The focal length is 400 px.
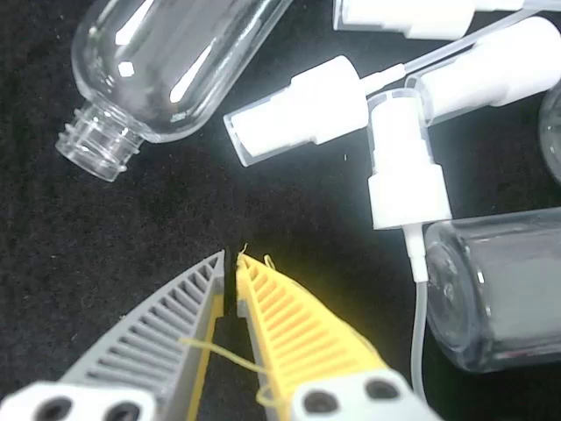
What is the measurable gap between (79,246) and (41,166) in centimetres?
3.3

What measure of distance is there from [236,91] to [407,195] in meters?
0.074

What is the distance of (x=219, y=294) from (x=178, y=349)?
0.103 feet

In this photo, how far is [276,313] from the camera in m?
0.104

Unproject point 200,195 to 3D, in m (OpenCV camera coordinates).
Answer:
(-0.027, -0.004, 0.148)

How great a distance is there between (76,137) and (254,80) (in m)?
0.067

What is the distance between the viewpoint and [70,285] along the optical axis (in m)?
0.144

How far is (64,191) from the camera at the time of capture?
14.5 cm

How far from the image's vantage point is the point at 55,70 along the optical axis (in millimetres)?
150

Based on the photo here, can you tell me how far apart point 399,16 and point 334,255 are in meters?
0.089

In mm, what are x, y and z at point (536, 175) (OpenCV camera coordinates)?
(101, -11, 152)

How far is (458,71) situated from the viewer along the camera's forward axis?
14.0 cm

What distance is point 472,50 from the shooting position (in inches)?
5.64

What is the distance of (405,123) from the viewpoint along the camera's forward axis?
13.6cm

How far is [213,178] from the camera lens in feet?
0.488

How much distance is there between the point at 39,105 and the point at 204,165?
6.5 cm

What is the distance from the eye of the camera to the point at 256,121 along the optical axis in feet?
0.453

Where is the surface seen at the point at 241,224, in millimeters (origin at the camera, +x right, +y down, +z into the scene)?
(-11, 7, 148)
